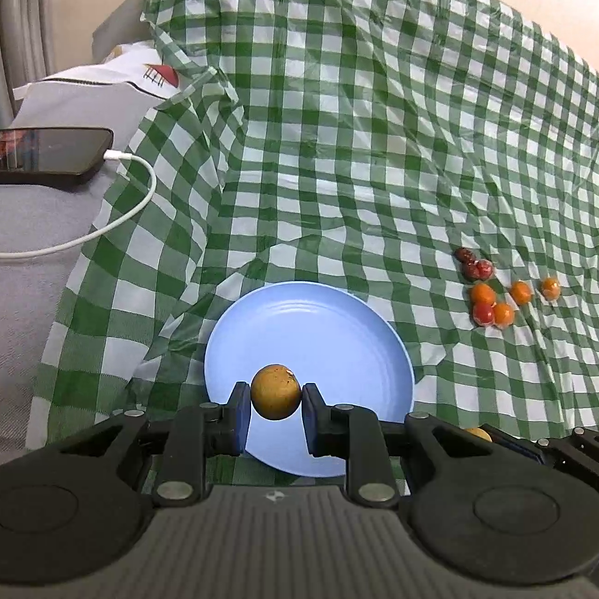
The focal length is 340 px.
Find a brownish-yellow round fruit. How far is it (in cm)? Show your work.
Position in the image: (276, 390)
Edges: (275, 364), (275, 419)
Size in the image = 419 - 364 = 55 px
Real size ≈ 2.4 cm
Distance from the camera = focal length · real size / size in the image = 340 · 2.4 / 55 = 14.8 cm
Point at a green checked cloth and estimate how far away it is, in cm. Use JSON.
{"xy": [332, 142], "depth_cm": 53.0}
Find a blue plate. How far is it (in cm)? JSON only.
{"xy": [314, 329], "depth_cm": 35.0}
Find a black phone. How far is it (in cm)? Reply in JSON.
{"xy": [53, 156], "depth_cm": 20.8}
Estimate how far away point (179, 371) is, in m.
0.302
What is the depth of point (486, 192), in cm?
52.2
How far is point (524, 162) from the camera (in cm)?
53.6
